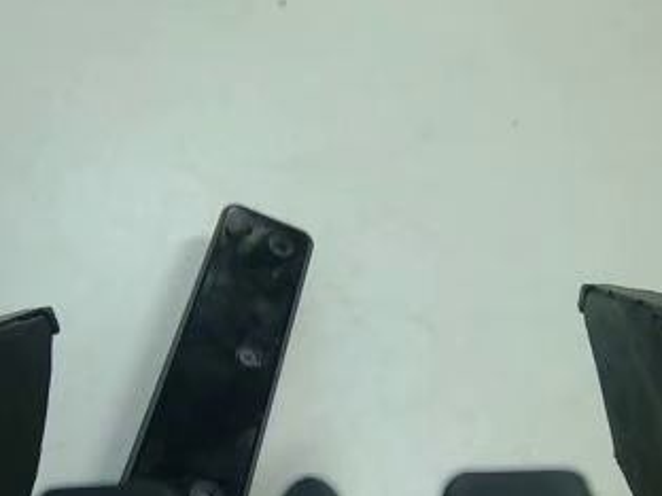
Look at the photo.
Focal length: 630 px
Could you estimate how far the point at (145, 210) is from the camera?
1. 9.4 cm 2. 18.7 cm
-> 2.
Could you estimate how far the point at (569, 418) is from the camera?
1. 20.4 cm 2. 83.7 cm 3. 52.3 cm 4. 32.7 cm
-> 1.
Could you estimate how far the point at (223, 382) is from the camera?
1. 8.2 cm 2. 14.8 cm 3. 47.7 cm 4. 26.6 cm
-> 2.
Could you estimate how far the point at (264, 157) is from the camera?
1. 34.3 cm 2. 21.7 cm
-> 2.
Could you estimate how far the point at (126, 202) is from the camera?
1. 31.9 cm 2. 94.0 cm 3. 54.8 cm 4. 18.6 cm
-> 4.
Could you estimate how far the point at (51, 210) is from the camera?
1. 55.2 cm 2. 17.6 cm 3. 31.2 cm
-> 2.
